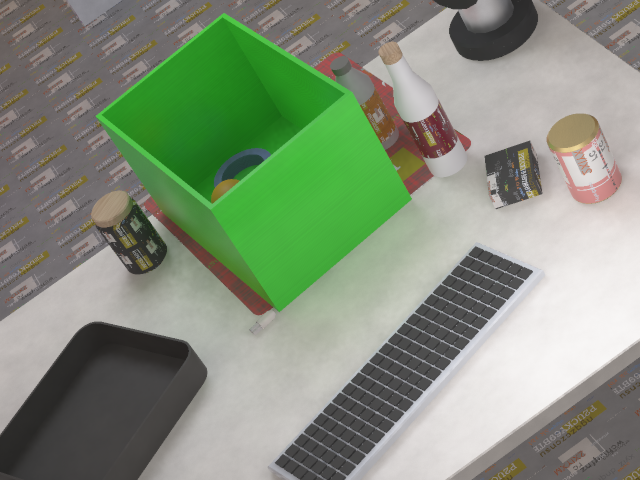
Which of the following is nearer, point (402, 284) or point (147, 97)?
point (402, 284)

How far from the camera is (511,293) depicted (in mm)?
2307

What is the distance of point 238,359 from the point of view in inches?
97.49

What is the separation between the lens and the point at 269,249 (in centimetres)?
245.0

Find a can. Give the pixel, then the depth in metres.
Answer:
(584, 158), 2.322 metres

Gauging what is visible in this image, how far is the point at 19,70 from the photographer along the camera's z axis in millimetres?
4627

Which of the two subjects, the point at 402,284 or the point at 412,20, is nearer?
the point at 402,284

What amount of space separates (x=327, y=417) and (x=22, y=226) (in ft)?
6.465

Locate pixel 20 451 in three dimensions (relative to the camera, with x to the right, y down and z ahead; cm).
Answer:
(-43.9, 31.0, 253.5)

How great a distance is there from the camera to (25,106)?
448.5 cm

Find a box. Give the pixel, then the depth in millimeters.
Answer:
(513, 175), 2449 millimeters

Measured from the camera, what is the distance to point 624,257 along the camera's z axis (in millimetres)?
2288

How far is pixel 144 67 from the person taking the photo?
4.367 meters

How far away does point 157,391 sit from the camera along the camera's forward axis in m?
2.499

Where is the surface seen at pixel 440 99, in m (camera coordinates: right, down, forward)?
(0.188, -0.219, 2.691)

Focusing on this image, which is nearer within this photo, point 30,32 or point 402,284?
point 402,284

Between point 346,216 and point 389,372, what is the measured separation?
0.953 feet

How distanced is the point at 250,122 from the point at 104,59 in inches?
68.99

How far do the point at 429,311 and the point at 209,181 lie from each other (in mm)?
584
